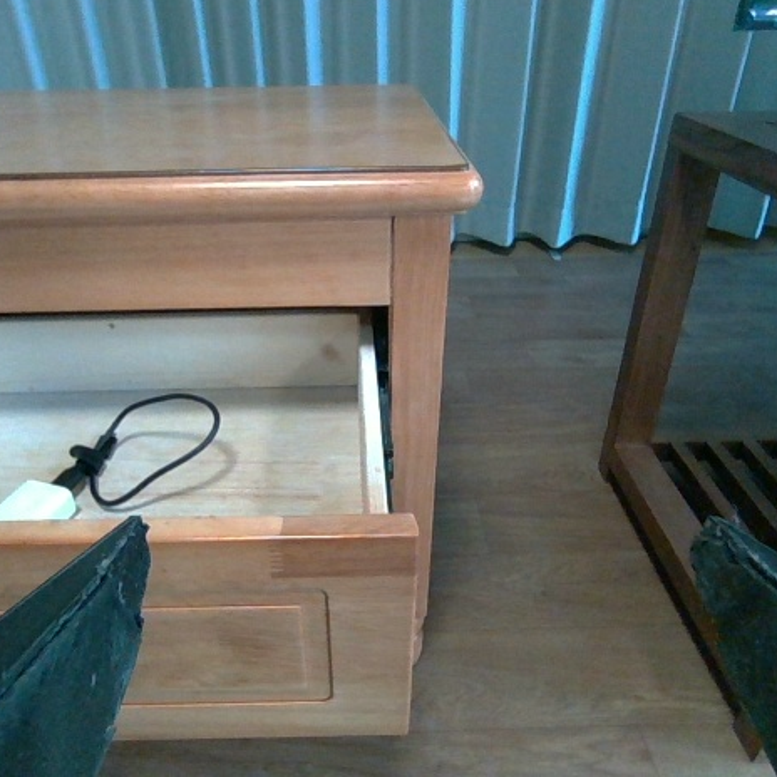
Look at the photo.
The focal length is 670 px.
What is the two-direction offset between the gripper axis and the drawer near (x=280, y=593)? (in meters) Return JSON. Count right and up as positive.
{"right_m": -0.040, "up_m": -0.151}
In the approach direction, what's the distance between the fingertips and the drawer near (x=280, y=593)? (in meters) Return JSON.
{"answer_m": 0.125}
